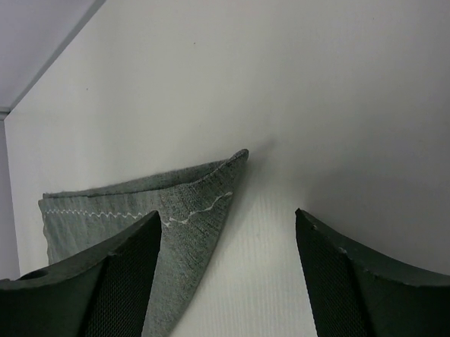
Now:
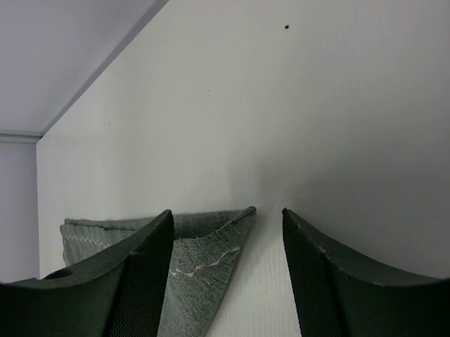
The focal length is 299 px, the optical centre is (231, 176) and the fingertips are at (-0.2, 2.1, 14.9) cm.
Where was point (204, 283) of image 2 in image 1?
[198, 229]
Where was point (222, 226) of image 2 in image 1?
[216, 168]
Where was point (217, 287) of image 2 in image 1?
[211, 233]
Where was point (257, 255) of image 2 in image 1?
[249, 200]
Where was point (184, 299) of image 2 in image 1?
[178, 248]
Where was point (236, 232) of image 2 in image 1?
[229, 175]
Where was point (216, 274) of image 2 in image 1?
[209, 219]
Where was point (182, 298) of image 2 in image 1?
[175, 248]
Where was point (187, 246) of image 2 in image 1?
[181, 191]
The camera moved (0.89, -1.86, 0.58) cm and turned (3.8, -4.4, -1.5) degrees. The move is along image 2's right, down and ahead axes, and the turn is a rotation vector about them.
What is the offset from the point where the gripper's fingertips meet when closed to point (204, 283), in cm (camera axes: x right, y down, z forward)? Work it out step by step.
Same point in image 1: (198, 229)
Lens distortion: small
With the camera's turn undone = (198, 229) rotated by (-3.8, 4.4, 1.5) degrees = (219, 249)
Disparity in y = 249 − 283 = -34 px
Pixels from centre = 249 − 176 = 73 px
Depth = (focal length × move down − pixels from centre × move ahead) / disparity = (299 × (-1.86) − 73 × 0.58) / (-34) = (-556.14 − 42.34) / (-34) = -598.48 / (-34) = 17.6 cm
Right of the camera = (x − centre x) × depth / focal length = (204 − 231) × 17.6 / 299 = -1.6 cm
Down from the camera = (y − centre y) × depth / focal length = (283 − 176) × 17.6 / 299 = 6.3 cm
Offset = (right, down, depth) − fingertips = (-1.6, 6.3, 17.6) − (-0.2, 2.1, 14.9) = (-1.4, 4.2, 2.7) cm
Is that point where the fingertips would close? no
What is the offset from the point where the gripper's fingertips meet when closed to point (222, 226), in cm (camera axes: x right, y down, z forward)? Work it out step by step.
Same point in image 1: (216, 168)
Lens distortion: small
With the camera's turn undone = (216, 168) rotated by (-3.8, 4.4, 1.5) degrees = (239, 188)
Disparity in y = 188 − 226 = -38 px
Pixels from centre = 188 − 176 = 12 px
Depth = (focal length × move down − pixels from centre × move ahead) / disparity = (299 × (-1.86) − 12 × 0.58) / (-38) = (-556.14 − 6.96) / (-38) = -563.1 / (-38) = 14.8 cm
Right of the camera = (x − centre x) × depth / focal length = (222 − 231) × 14.8 / 299 = -0.4 cm
Down from the camera = (y − centre y) × depth / focal length = (226 − 176) × 14.8 / 299 = 2.5 cm
Offset = (right, down, depth) − fingertips = (-0.4, 2.5, 14.8) − (-0.2, 2.1, 14.9) = (-0.2, 0.4, -0.1) cm
Is that point where the fingertips would close? yes
